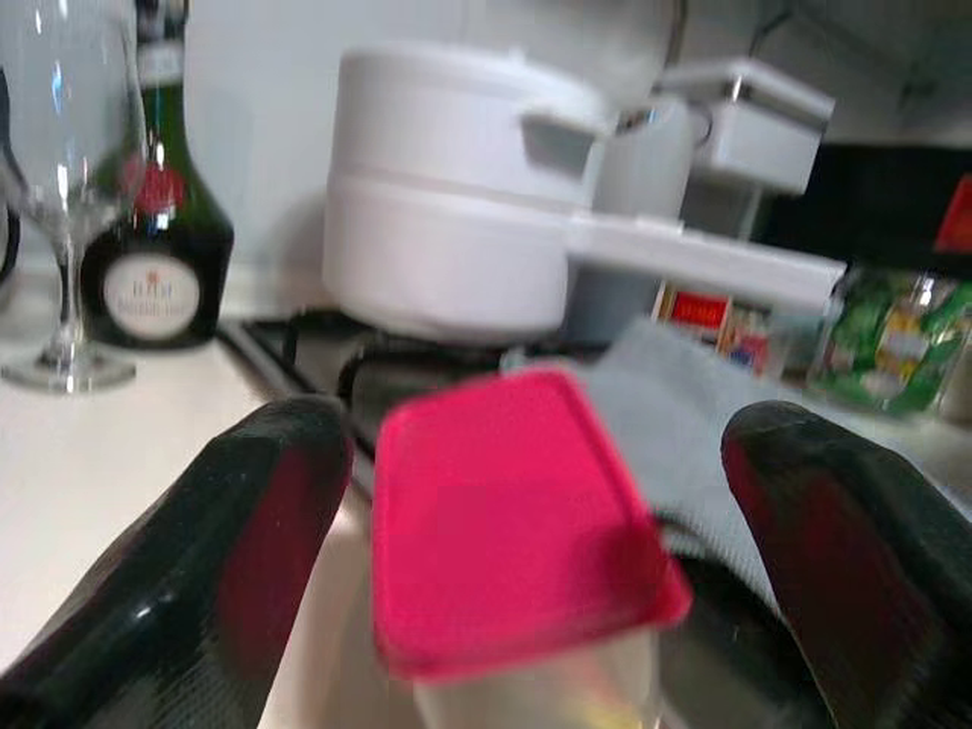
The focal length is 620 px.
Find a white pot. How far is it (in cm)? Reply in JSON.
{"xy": [477, 122], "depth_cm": 36.0}
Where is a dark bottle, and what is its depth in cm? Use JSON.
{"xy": [154, 274], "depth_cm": 39.8}
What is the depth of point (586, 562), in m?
0.123
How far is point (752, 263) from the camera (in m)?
0.376
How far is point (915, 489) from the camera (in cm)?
6.6
